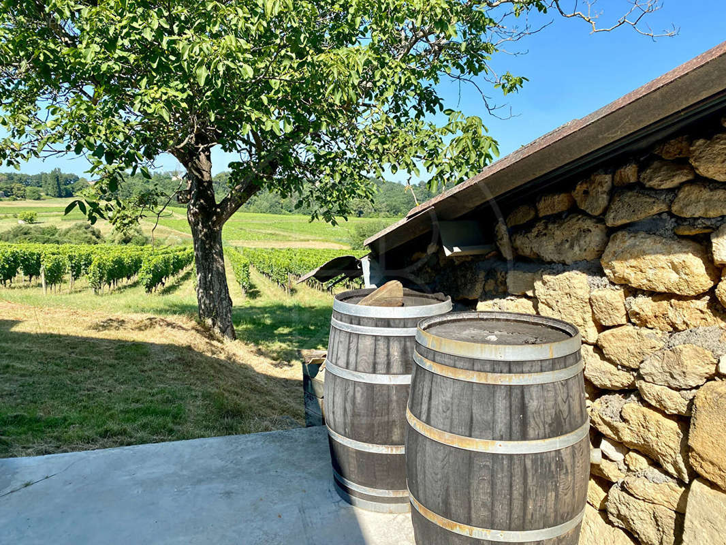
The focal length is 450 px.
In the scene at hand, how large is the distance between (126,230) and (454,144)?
5.83 m

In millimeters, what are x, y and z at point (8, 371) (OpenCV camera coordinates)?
(-4599, 1286, 5809)

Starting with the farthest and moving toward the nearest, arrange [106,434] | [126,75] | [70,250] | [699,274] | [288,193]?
[70,250] > [288,193] > [126,75] > [106,434] > [699,274]

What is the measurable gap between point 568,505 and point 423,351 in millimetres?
810

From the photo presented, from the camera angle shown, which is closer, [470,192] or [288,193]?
[470,192]

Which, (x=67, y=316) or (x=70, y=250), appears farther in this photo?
(x=70, y=250)

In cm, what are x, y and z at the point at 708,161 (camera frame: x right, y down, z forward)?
(134, -43, 173)

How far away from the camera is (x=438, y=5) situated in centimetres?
533

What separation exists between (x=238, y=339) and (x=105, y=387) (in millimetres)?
4120

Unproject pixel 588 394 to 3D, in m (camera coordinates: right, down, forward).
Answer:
(1.14, 0.62, 2.27)

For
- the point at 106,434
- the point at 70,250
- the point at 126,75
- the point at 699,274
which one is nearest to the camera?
the point at 699,274

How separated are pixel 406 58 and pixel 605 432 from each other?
598cm

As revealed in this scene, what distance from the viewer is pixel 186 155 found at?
7637mm

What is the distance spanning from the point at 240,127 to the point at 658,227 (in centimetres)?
524

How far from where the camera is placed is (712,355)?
1.74 m

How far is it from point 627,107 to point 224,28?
4.84 metres

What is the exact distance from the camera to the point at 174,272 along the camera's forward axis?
23984 mm

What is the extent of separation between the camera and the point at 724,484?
64.0 inches

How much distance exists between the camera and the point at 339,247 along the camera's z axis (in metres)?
42.2

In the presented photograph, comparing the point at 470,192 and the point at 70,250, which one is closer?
the point at 470,192

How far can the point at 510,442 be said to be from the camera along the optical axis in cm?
168

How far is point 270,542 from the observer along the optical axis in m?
2.24

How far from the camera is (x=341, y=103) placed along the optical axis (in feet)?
19.1
